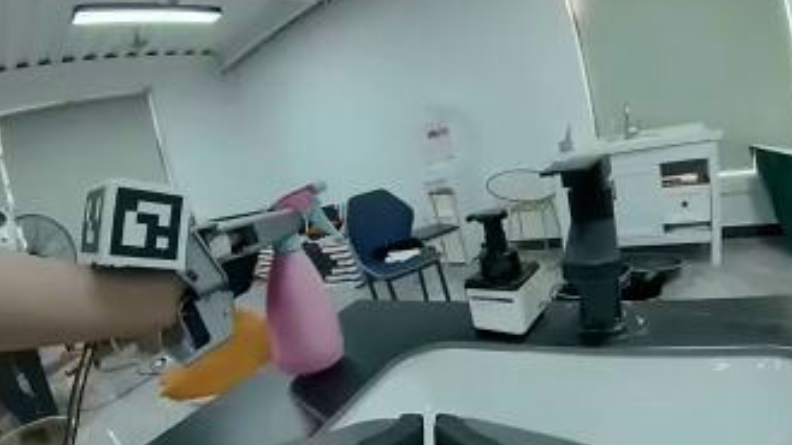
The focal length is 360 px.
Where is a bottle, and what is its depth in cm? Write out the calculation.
Pixel: (302, 313)
Opposite edges: (268, 308), (330, 300)
Size in the image = √((330 − 268)² + (308 − 300)²) = 63 px
Actual size ≈ 7.2 cm
Distance from the camera = focal length × actual size / size in the image = 360 × 7.2 / 63 = 41.1 cm
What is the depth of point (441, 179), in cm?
298.8
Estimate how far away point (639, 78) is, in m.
2.303
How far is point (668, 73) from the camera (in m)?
2.194
